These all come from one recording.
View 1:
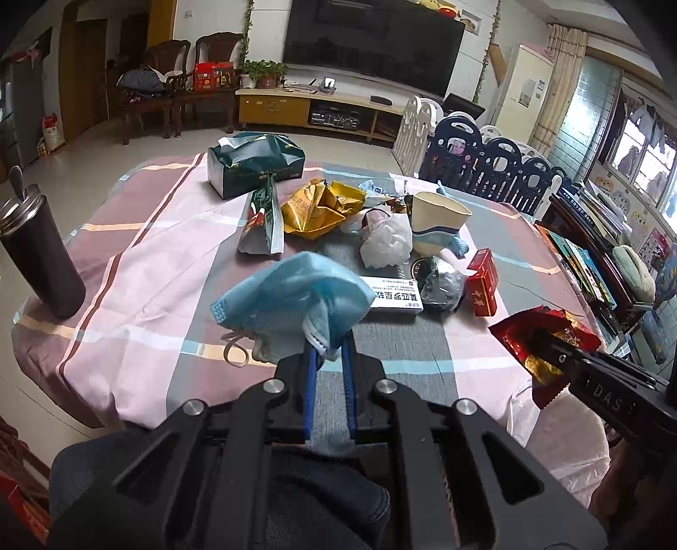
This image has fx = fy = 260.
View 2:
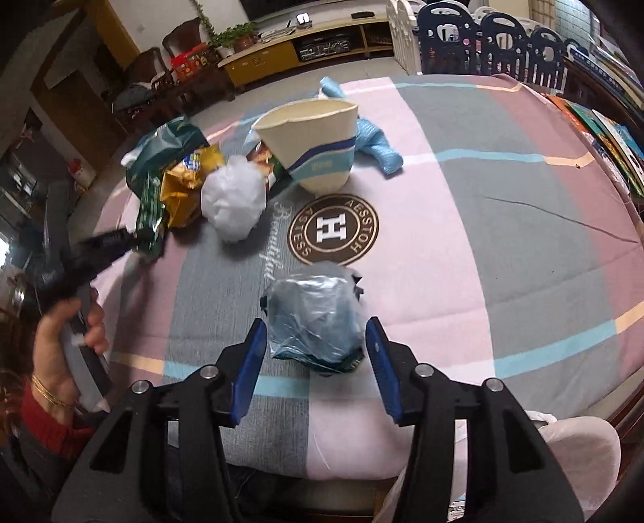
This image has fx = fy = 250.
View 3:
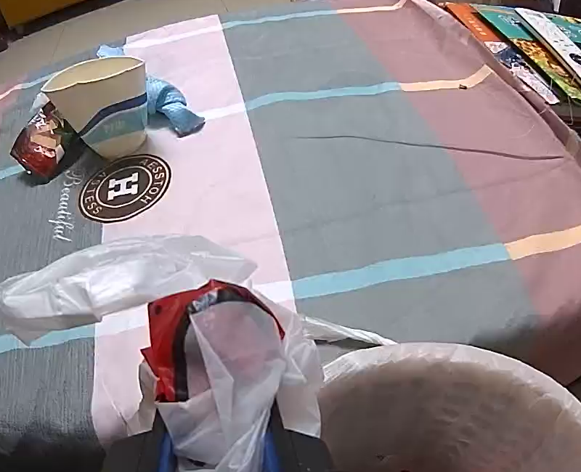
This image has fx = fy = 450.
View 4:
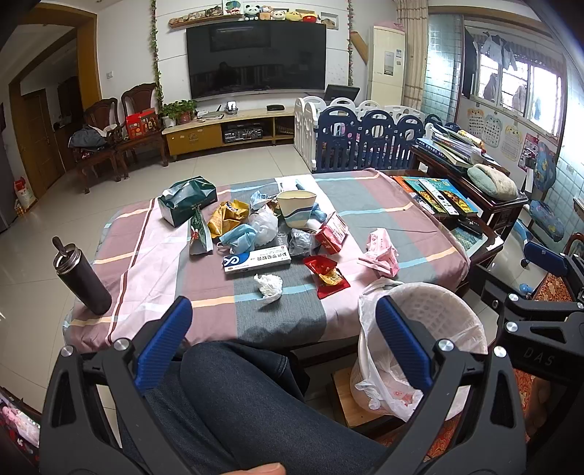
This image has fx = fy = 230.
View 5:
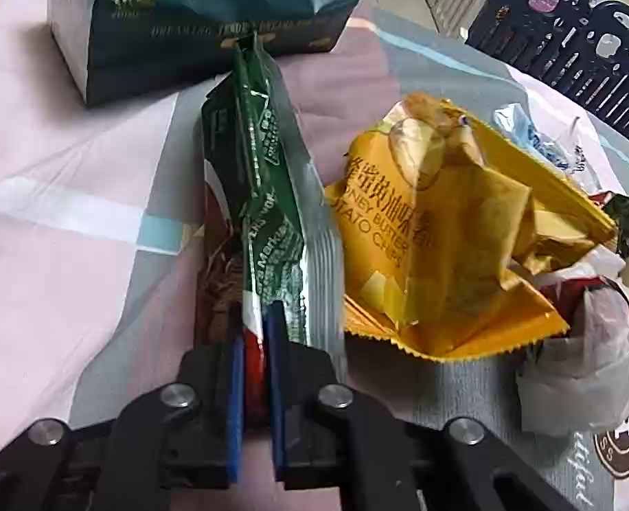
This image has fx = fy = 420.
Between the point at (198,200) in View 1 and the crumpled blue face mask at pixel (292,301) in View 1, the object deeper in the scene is the point at (198,200) in View 1.
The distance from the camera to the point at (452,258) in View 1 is 15.2 in.
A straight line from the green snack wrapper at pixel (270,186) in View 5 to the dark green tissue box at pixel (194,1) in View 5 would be 3.7 in long.
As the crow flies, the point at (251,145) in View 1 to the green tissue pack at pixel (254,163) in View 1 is 1.5 in.
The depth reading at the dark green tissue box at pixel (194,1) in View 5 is 5.9 in.
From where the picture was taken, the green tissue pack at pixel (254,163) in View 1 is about 15.2 in away.
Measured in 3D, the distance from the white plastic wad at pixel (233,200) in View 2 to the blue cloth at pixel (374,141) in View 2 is 6.0 in.
